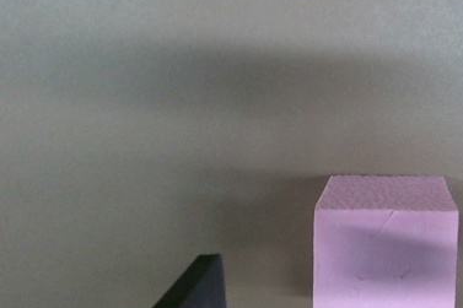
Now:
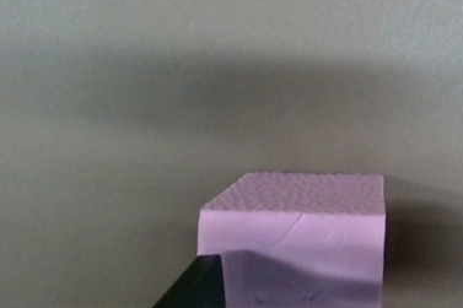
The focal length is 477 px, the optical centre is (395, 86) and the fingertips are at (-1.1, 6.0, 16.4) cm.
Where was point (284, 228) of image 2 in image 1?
[380, 222]
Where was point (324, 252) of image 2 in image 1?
[412, 240]
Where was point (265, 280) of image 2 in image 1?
[366, 262]
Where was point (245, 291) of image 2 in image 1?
[349, 271]
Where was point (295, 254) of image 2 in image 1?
[389, 242]
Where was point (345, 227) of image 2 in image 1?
[427, 221]
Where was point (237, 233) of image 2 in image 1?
[344, 227]
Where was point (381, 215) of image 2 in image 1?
[454, 210]
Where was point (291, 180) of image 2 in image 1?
[370, 182]
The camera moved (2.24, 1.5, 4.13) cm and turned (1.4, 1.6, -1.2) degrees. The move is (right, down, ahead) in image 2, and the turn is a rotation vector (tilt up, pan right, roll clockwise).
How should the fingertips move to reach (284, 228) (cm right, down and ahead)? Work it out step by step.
Match in image 1: (380, 222)
Lens distortion: small
With the camera's turn undone = (380, 222) rotated by (-1.4, -1.6, 1.2) degrees = (363, 234)
Parallax in x = 363 − 284 = 79 px
Pixels from centre = 363 − 395 = -32 px
Depth = (focal length × move right − pixels from centre × move ahead) / parallax = (477 × 2.24 − (-32) × 4.13) / 79 = (1068.48 − (-132.16)) / 79 = 1200.64 / 79 = 15.2 cm
Right of the camera = (x − centre x) × depth / focal length = (284 − 395) × 15.2 / 477 = -3.5 cm
Down from the camera = (y − centre y) × depth / focal length = (228 − 86) × 15.2 / 477 = 4.5 cm
From the fingertips = (right, down, depth) − fingertips = (-3.5, 4.5, 15.2) − (-1.1, 6.0, 16.4) = (-2.4, -1.5, -1.2) cm
Would the fingertips close on that exact spot? maybe
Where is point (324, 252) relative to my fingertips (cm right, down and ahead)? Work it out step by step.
Match in image 1: (412, 240)
Lens distortion: small
With the camera's turn undone = (412, 240) rotated by (-1.4, -1.6, 1.2) degrees = (395, 253)
Parallax in x = 395 − 324 = 71 px
Pixels from centre = 395 − 395 = 0 px
Depth = (focal length × move right − pixels from centre × move ahead) / parallax = (477 × 2.24 − 0 × 4.13) / 71 = (1068.48 − 0) / 71 = 1068.48 / 71 = 15.0 cm
Right of the camera = (x − centre x) × depth / focal length = (324 − 395) × 15.0 / 477 = -2.2 cm
Down from the camera = (y − centre y) × depth / focal length = (252 − 86) × 15.0 / 477 = 5.2 cm
From the fingertips = (right, down, depth) − fingertips = (-2.2, 5.2, 15.0) − (-1.1, 6.0, 16.4) = (-1.1, -0.8, -1.4) cm
Would the fingertips close on that exact spot? yes
